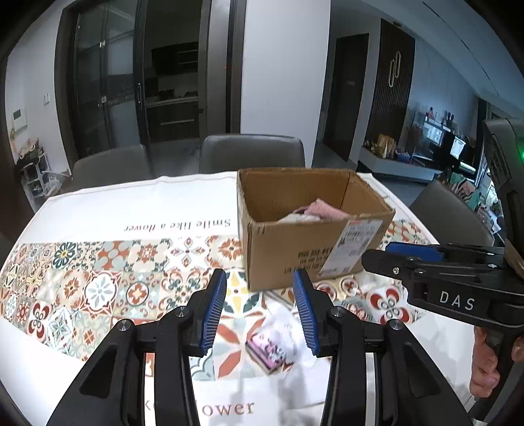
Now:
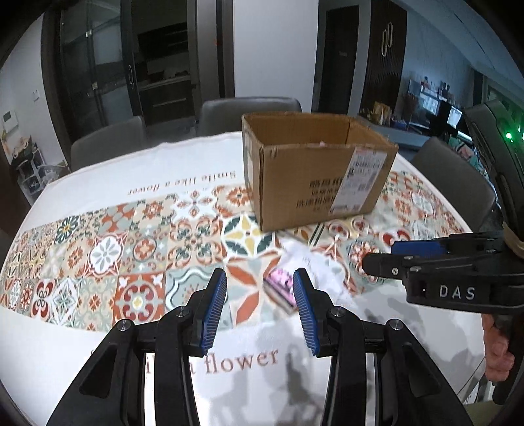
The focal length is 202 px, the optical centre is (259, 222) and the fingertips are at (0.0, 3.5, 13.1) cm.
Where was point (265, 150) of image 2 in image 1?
[253, 226]
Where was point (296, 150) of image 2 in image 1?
[286, 226]
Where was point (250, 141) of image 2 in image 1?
[242, 206]
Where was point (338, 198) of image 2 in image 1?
[327, 264]
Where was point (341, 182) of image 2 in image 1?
[331, 250]
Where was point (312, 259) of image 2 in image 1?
[294, 325]
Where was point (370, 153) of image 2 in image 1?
[364, 222]
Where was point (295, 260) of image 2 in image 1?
[278, 325]
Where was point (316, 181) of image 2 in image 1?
[305, 252]
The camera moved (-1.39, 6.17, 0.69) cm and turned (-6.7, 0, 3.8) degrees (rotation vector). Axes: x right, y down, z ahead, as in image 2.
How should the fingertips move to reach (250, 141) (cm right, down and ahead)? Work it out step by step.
In image 1: (242, 206)
Lens distortion: too large to triangulate
Estimated depth: about 26.4 cm
Right of the camera: about -1.3 cm
Down from the camera: about -11.4 cm
From the fingertips = (right, down, depth) - fingertips = (-1.3, -11.4, 26.4) - (0.0, 3.5, 13.1) = (-1.3, -14.9, 13.3) cm
Between the fingers? no
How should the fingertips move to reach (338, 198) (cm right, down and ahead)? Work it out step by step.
In image 1: (327, 264)
Lens distortion: too large to triangulate
Estimated depth: about 30.8 cm
Right of the camera: about 12.8 cm
Down from the camera: about -3.9 cm
From the fingertips = (right, down, depth) - fingertips = (12.8, -3.9, 30.8) - (0.0, 3.5, 13.1) = (12.8, -7.4, 17.7) cm
Between the fingers? no
